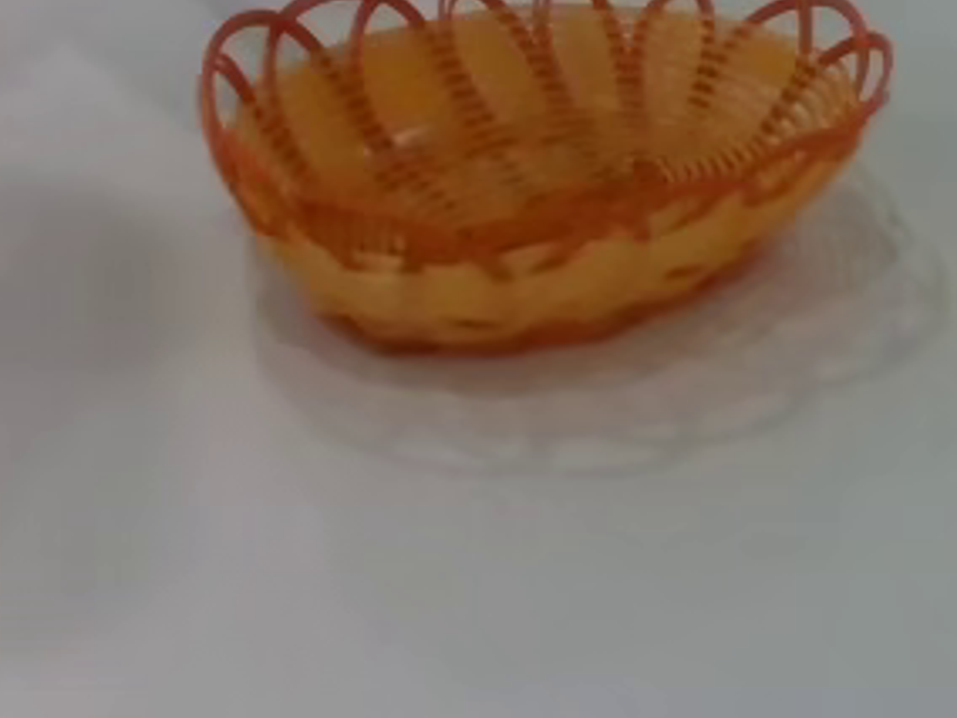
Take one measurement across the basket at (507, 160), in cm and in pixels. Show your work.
Real size ≈ 14.9 cm
Edges: (234, 191), (884, 98)
Apparent size = √((884 - 234)² + (191 - 98)²) = 657 px
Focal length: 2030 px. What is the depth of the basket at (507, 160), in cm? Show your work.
Depth = focal length · real size / apparent size = 2030 · 14.9 / 657 = 46.0 cm
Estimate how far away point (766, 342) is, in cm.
45.3
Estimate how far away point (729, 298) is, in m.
0.469
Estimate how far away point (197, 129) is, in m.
0.533
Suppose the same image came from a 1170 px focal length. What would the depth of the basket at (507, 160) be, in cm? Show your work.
Depth = focal length · real size / apparent size = 1170 · 14.9 / 657 = 26.5 cm
